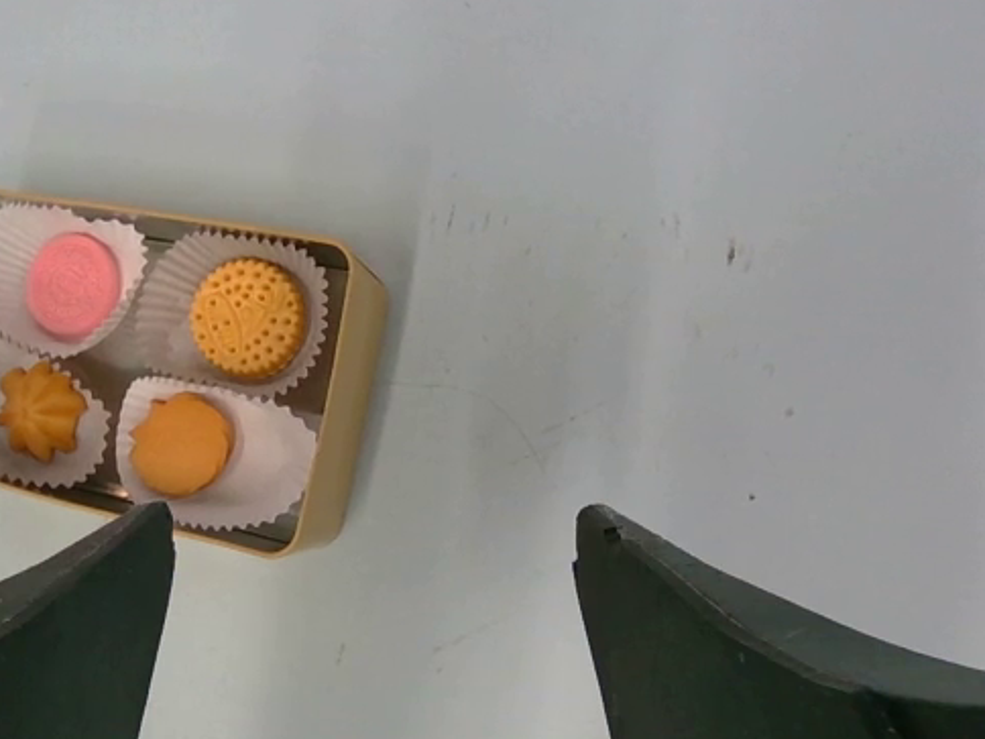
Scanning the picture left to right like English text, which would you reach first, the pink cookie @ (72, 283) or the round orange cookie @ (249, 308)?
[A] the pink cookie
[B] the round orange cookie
[A] the pink cookie
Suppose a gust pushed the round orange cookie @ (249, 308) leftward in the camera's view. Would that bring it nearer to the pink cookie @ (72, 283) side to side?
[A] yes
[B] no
[A] yes
